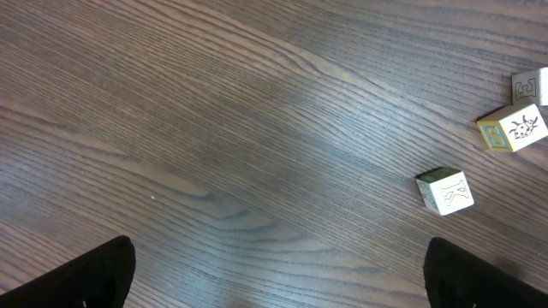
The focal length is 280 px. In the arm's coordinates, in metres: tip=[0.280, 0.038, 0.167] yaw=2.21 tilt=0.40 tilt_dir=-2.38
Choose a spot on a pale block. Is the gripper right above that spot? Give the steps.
Pale block: at (529, 81)
Spot straight below the gripper: (283, 178)
Error right in the picture ≈ 0.205 m
Error up in the picture ≈ 0.090 m
Picture right, in the arm's axes = (cos(yaw), sin(yaw)) = (cos(2.21), sin(2.21)) = (-0.597, 0.803)
Picture up, in the arm's axes = (-sin(yaw), cos(yaw)) = (-0.803, -0.597)
Move = error right × picture right + error up × picture up = 0.205 × (-0.597, 0.803) + 0.090 × (-0.803, -0.597) = (-0.195, 0.111) m
Goal = tip + move = (0.280, 0.038) + (-0.195, 0.111) = (0.085, 0.149) m
Distance to move = √((-0.195)² + 0.111²) = 0.224 m
Lined up (within 0.02 m)? 0.224 ≥ 0.02, so no
